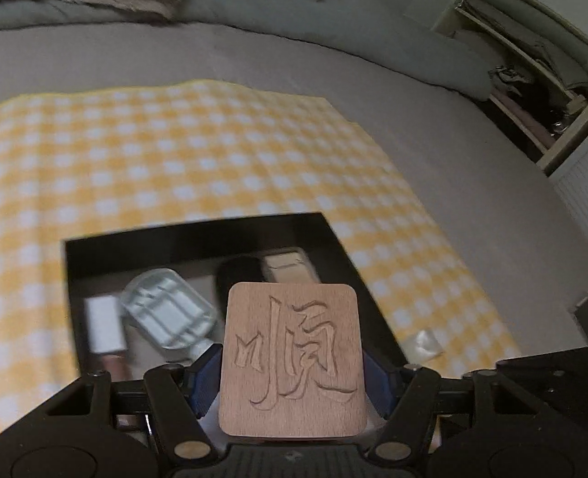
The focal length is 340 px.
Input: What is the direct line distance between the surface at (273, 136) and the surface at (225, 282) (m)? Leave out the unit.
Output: 0.259
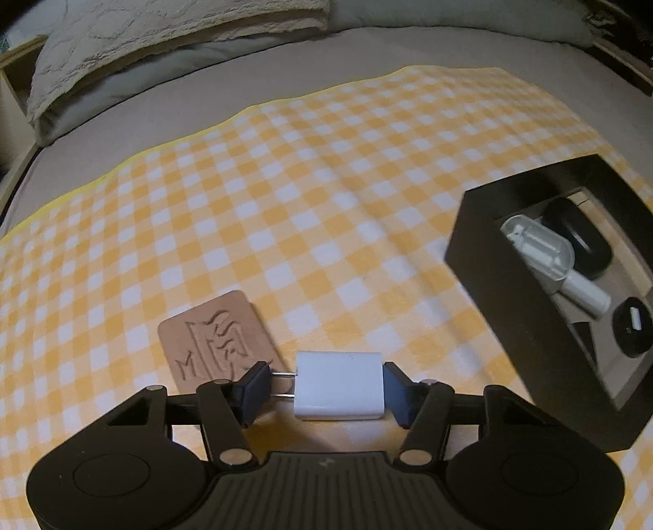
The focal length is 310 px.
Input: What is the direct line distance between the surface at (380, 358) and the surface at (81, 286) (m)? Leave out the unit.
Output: 0.267
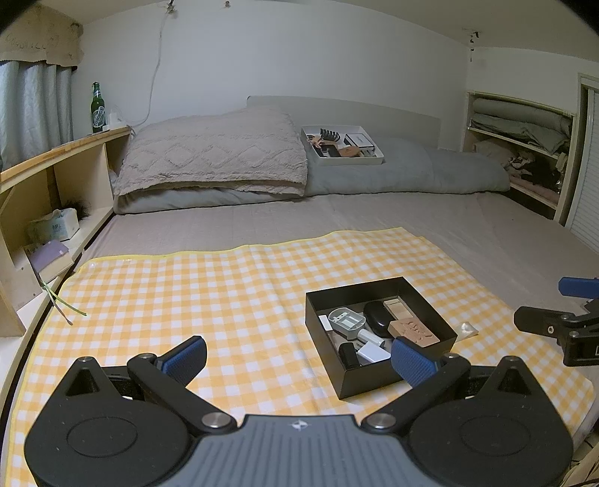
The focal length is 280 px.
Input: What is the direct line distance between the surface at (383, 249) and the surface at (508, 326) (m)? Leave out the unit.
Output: 0.394
